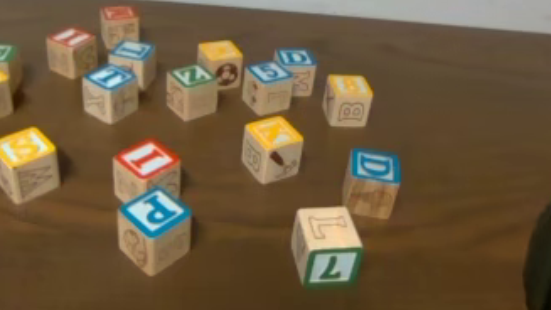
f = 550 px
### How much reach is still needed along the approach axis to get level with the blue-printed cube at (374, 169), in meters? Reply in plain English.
The forward offset of the blue-printed cube at (374, 169) from the gripper's fingertips along the approach axis is 0.222m.

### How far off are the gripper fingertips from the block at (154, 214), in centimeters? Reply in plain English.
The Euclidean distance from the gripper fingertips to the block at (154, 214) is 20.6cm.

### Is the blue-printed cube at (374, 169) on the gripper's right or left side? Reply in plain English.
To grasp the blue-printed cube at (374, 169), the jaws have to slide right.

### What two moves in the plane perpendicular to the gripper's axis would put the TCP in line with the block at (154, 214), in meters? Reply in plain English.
The sideways and vertical offset from the gripper's axis to the block at (154, 214) is 0.051m to the left and 0.110m down.

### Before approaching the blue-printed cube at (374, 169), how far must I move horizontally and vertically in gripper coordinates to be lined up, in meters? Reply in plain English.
To center the blue-printed cube at (374, 169) on the tool axis, the gripper moves 0.079m to the right and 0.116m down.

